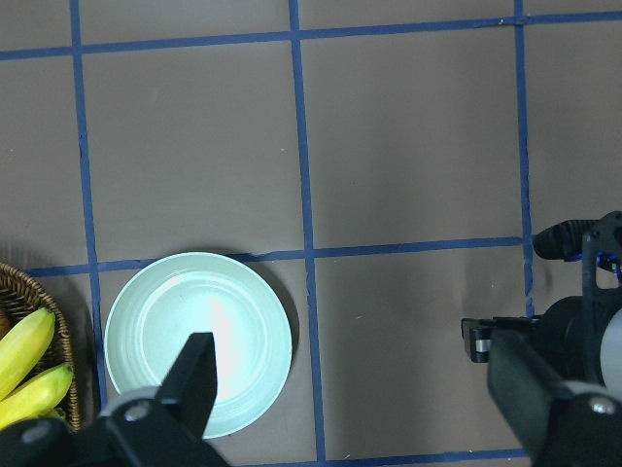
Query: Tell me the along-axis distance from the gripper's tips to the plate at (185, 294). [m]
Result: around 0.319 m
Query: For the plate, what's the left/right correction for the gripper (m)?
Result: left: 0.164 m
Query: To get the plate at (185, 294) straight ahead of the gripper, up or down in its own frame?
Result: down
